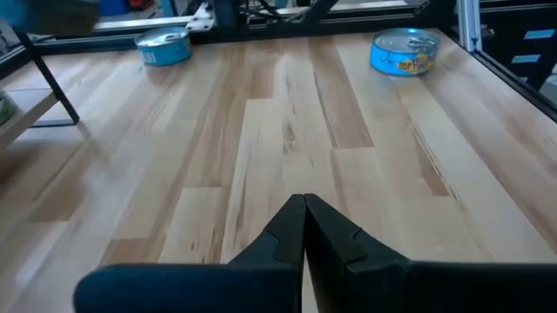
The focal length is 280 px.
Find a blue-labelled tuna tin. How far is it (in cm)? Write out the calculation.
Location: (405, 47)
Opposite edges: (371, 52), (436, 52)
Size in the image = 436 - 371 = 65 px
True size ≈ 8.0 cm
Depth = focal length × true size / size in the image = 280 × 8.0 / 65 = 34.5 cm
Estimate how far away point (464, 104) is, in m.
0.313
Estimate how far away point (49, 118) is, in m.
0.346
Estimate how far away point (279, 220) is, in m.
0.081
